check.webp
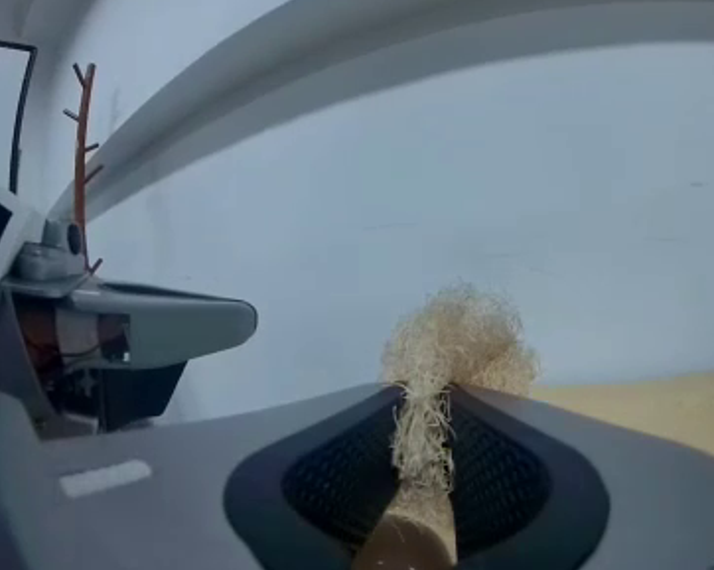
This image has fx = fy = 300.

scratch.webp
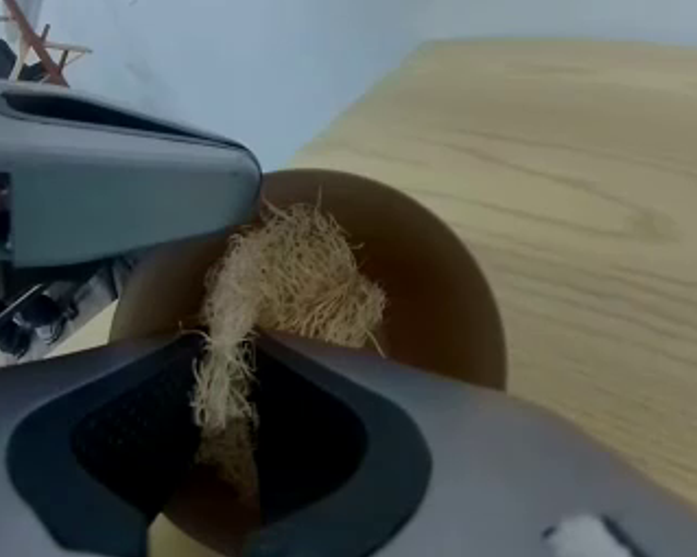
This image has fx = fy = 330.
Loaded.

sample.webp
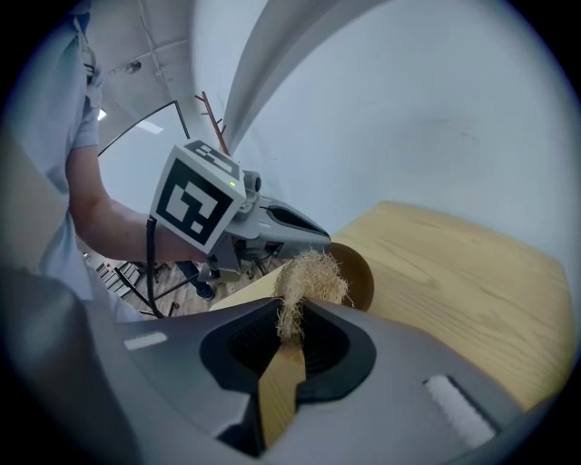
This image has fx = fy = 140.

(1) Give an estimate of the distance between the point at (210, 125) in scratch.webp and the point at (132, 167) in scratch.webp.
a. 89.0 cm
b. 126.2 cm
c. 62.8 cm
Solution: a
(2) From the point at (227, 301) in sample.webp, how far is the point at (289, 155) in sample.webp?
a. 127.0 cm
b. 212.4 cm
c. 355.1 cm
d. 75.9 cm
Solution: d
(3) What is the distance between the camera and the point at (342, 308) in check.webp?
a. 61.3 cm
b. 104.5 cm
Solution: a
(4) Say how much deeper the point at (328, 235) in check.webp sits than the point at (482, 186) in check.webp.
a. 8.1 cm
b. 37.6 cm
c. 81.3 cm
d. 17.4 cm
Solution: d
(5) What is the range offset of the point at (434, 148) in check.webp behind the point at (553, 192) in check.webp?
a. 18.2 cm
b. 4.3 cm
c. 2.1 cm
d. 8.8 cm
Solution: d
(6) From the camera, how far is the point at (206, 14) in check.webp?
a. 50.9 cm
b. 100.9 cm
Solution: a
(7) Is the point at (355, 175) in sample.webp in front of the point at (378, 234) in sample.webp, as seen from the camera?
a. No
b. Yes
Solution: a
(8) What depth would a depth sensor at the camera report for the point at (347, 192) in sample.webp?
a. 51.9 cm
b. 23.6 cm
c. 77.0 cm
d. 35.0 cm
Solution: a
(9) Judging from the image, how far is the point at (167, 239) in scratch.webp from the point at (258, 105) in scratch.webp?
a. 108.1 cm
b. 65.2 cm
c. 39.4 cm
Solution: b
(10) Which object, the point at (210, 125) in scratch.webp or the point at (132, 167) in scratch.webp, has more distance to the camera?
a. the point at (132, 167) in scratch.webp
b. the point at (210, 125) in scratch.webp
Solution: b
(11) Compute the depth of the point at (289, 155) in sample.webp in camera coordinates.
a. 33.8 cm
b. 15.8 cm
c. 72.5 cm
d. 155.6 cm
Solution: c
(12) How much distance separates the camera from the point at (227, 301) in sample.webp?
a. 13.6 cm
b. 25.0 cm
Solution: b
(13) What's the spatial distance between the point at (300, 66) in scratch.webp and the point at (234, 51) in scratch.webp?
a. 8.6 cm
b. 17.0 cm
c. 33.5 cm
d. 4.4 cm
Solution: b
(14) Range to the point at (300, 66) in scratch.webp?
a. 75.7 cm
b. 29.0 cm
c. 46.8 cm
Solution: c
